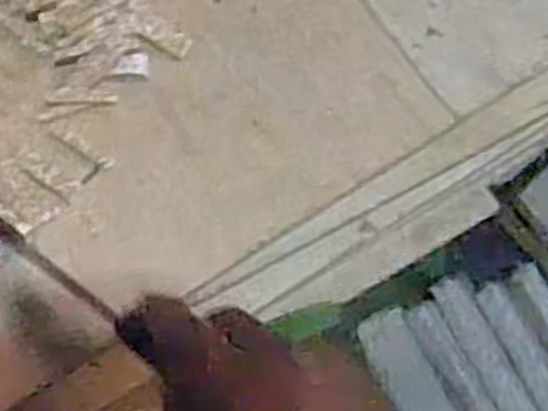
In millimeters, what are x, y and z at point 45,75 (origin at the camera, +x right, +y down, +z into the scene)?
(-121, -69, 505)

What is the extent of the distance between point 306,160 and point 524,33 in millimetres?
146

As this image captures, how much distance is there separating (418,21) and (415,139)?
0.236ft

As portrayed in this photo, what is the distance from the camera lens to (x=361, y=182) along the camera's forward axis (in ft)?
1.690

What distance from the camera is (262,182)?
50.8 cm

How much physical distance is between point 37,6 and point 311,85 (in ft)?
0.509

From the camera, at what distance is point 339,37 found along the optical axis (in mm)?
537

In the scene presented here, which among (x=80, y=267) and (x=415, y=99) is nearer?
(x=80, y=267)

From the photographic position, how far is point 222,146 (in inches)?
20.16

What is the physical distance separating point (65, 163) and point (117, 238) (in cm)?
4.8

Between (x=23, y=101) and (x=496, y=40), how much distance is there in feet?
0.856

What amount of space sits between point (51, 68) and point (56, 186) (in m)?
0.066

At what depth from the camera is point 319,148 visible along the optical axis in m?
0.515

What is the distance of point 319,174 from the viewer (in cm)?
51.0

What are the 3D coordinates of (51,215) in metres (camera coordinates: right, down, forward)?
(-0.112, 0.005, 0.483)

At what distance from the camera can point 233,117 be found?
51.7 cm

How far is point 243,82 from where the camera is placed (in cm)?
52.4

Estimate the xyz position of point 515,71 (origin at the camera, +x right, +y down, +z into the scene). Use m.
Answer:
(0.130, -0.073, 0.541)

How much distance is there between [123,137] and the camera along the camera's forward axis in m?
0.503
